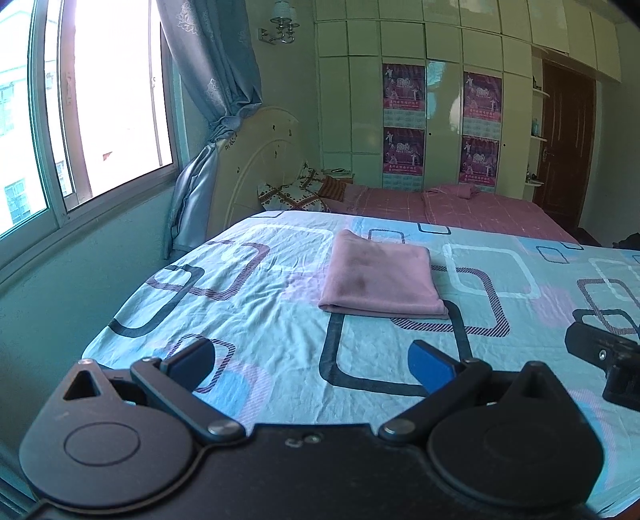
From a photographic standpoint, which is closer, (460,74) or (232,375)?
(232,375)

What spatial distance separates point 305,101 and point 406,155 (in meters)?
1.051

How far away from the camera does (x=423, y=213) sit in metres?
1.808

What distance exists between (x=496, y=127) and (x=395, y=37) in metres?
1.229

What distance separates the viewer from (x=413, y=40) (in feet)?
6.350

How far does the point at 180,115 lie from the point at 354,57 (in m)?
1.994

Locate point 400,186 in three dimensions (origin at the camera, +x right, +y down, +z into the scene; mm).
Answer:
(830, -820, 2687)

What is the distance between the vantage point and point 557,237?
1294mm

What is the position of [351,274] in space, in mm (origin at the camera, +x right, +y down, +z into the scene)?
(74, 5, 575)

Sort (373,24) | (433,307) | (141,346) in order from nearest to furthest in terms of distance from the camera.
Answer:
(141,346), (433,307), (373,24)

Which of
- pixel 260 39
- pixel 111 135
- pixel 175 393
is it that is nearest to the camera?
pixel 175 393

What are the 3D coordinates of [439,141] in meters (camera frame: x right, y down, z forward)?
(1.159, -1.205, 2.380)

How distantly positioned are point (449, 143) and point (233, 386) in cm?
274.9

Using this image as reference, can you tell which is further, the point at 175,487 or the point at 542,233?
the point at 542,233

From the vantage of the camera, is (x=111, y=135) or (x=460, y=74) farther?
(x=460, y=74)

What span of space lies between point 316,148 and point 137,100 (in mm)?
1946

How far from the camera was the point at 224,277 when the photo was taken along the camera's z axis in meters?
0.644

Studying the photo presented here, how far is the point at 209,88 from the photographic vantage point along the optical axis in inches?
36.93

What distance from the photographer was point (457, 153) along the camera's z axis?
238.1 centimetres

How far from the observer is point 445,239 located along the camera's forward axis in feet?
2.700

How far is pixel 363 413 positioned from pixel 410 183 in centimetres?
264.5

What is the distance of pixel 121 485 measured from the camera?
0.036 m

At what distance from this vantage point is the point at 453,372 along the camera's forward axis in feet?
0.301
